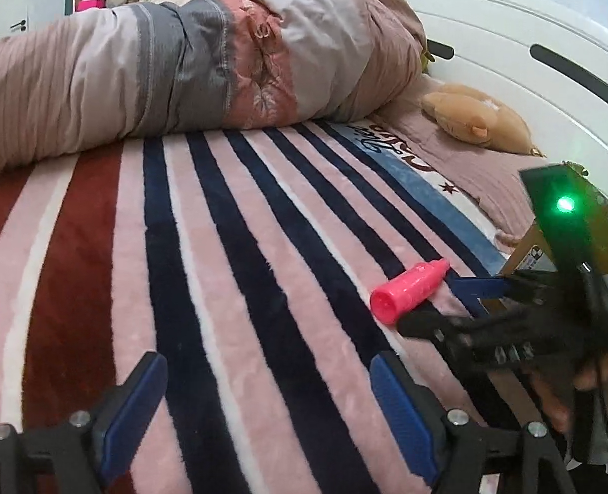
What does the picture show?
A gripper's view of a bed with a striped blanket, a bundled quilt, a pillow, a pink cylindrical object and another black gripper device with a green light.
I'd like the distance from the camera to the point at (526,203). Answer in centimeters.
39.1 centimeters.
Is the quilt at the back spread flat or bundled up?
Bundled up
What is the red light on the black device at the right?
The light is green, not red.
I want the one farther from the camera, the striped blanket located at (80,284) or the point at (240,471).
The striped blanket located at (80,284).
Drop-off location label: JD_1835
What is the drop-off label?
JD_1835
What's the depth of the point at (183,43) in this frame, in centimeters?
35.4 centimeters.
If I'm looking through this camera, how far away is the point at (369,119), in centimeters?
69.5 centimeters.
